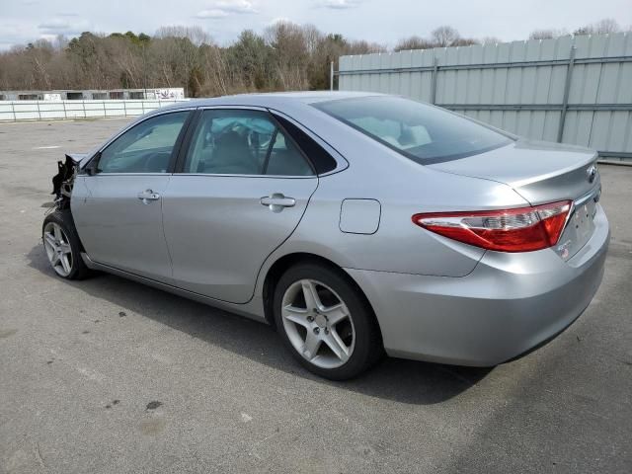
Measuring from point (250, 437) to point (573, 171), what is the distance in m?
2.05

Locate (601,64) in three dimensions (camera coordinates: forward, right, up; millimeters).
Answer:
(10633, 5700, 3436)

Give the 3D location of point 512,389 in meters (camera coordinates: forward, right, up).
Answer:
(2.87, 1.05, -0.82)

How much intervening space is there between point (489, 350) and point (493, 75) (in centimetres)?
1105

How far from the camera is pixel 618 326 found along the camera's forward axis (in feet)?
11.8

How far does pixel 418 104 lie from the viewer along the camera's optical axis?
370 cm

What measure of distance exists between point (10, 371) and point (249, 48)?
7074cm

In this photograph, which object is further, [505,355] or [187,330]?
[187,330]

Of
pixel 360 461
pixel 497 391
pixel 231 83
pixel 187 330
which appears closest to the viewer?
pixel 360 461

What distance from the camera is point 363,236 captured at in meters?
2.57

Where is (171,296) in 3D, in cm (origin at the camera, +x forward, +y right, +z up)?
(442, -120, -49)

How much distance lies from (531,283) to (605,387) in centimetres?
100

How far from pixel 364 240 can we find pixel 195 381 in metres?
1.34

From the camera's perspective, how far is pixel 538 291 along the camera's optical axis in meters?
2.35

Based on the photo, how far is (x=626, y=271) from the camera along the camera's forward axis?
15.3ft

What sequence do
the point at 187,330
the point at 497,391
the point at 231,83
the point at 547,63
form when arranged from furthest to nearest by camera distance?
the point at 231,83
the point at 547,63
the point at 187,330
the point at 497,391

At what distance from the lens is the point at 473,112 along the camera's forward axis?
41.6 feet

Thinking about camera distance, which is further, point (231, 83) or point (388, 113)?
point (231, 83)

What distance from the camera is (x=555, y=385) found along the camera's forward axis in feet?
9.46

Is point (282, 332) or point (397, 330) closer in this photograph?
point (397, 330)

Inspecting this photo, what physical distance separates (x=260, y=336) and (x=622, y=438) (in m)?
2.18

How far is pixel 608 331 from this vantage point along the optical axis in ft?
11.6

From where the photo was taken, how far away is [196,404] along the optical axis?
2838 millimetres
